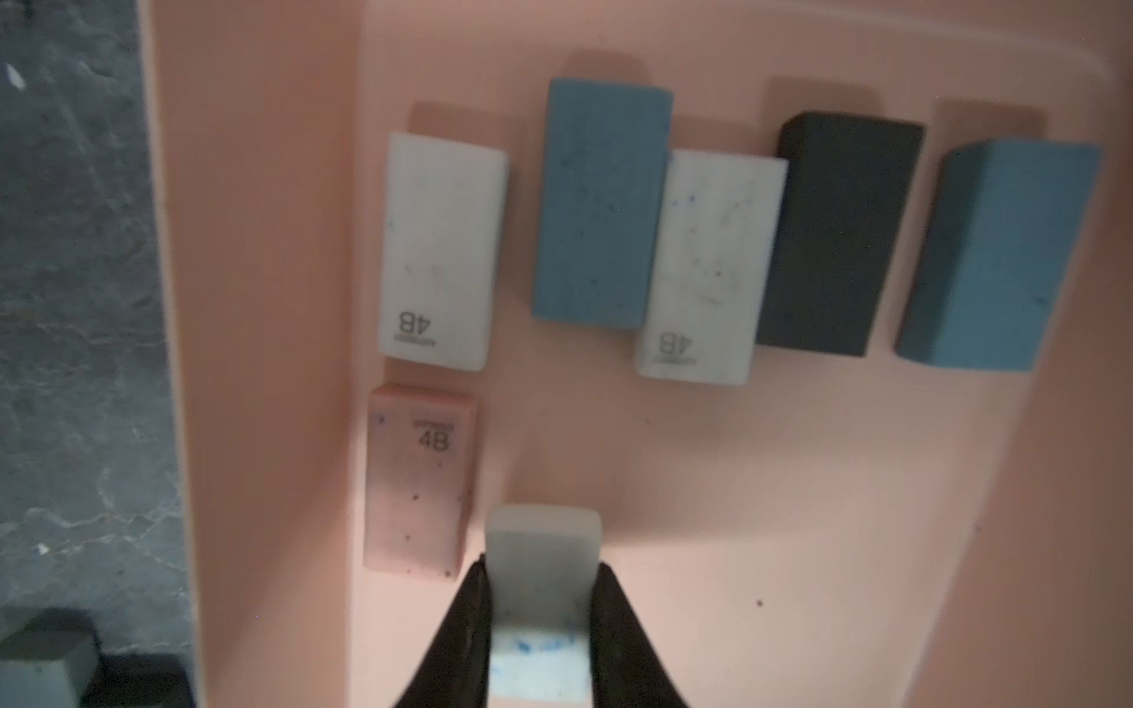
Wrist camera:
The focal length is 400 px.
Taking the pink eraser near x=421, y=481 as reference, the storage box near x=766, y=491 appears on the right side in the photo.
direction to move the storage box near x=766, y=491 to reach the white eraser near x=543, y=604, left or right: left
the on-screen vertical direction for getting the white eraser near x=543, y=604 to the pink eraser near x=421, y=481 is up
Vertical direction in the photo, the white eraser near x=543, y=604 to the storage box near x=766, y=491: up.
